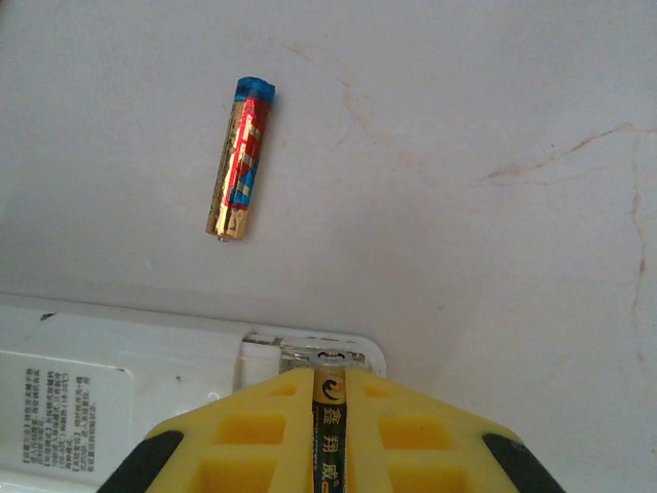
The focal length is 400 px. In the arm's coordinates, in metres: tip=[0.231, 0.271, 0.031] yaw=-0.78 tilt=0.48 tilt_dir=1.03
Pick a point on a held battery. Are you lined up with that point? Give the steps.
Held battery: pixel (329, 442)
Spot straight below the gripper: (332, 390)
Gap right in the image ≈ 0.000 m
Gap up in the image ≈ -0.008 m
Image right, in the arm's axes = (cos(yaw), sin(yaw)) = (cos(-0.78), sin(-0.78)) = (0.711, -0.703)
Image up, in the arm's axes = (-sin(yaw), cos(yaw)) = (0.703, 0.711)
Move = gap right × image right + gap up × image up = 0.000 × (0.711, -0.703) + (-0.008) × (0.703, 0.711) = (-0.006, -0.006) m
Goal = tip + move = (0.231, 0.271) + (-0.006, -0.006) = (0.225, 0.265) m
Distance to move = √((-0.006)² + (-0.006)²) = 0.008 m
Lined up (within 0.02 m)? 0.008 < 0.02, so yes
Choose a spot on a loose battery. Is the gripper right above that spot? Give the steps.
Loose battery: pixel (239, 159)
Spot straight below the gripper: (332, 390)
Gap right in the image ≈ -0.026 m
Gap up in the image ≈ 0.056 m
Image right, in the arm's axes = (cos(yaw), sin(yaw)) = (cos(-0.78), sin(-0.78)) = (0.711, -0.703)
Image up, in the arm's axes = (-sin(yaw), cos(yaw)) = (0.703, 0.711)
Move = gap right × image right + gap up × image up = -0.026 × (0.711, -0.703) + 0.056 × (0.703, 0.711) = (0.021, 0.058) m
Goal = tip + move = (0.231, 0.271) + (0.021, 0.058) = (0.252, 0.329) m
Distance to move = √(0.021² + 0.058²) = 0.062 m
Lined up (within 0.02 m)? 0.062 ≥ 0.02, so no
